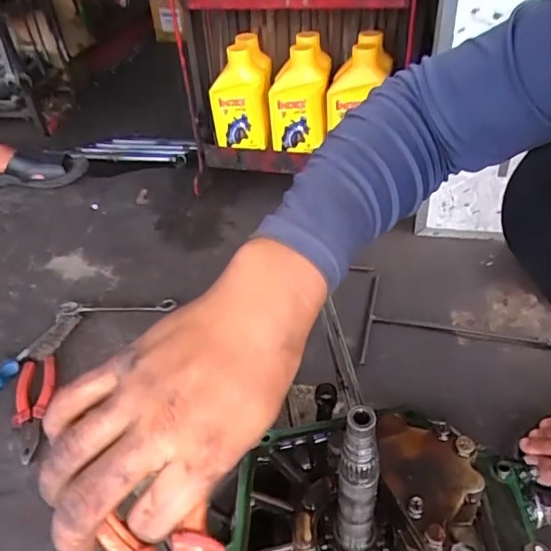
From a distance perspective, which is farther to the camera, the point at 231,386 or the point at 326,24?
the point at 326,24

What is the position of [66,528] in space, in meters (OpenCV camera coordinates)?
(-0.089, 0.107, 0.213)

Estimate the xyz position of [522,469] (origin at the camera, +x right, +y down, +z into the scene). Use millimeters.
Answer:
(142, 111, 289)

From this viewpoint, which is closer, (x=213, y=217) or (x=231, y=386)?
(x=231, y=386)

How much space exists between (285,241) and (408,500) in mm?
151

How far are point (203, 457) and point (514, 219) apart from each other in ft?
1.033

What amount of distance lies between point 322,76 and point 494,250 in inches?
17.53

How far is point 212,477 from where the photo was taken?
0.743ft

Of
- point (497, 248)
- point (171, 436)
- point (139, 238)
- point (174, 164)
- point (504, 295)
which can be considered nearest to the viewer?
point (171, 436)

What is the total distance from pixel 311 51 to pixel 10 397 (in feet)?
2.505

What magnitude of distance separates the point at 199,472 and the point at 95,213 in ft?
3.119

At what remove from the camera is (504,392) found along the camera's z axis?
67.0cm

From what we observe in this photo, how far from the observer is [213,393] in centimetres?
23.4

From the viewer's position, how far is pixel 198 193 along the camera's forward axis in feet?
3.430

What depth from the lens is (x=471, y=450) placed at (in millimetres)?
277

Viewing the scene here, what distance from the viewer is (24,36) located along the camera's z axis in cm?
165.1

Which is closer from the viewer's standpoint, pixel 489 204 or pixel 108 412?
pixel 108 412

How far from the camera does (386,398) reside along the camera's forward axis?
0.681m

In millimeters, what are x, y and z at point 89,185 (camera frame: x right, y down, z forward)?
(-427, -206, 1154)

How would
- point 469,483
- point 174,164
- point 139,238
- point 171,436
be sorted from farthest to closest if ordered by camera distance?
point 174,164 → point 139,238 → point 469,483 → point 171,436

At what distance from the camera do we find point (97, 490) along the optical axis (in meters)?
0.213

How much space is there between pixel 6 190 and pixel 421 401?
0.994m

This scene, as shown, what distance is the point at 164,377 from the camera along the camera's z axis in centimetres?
23.8
